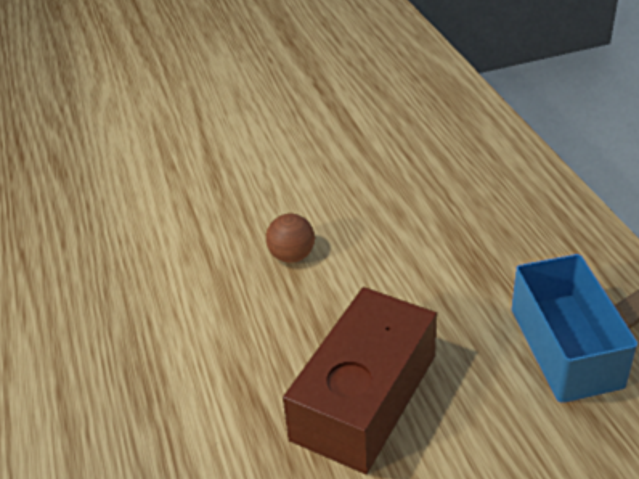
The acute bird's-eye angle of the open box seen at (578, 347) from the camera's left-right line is 79°.
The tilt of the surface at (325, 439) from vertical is 0°.
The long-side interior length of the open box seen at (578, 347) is 0.129 metres.
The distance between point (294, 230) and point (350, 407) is 0.262 metres.
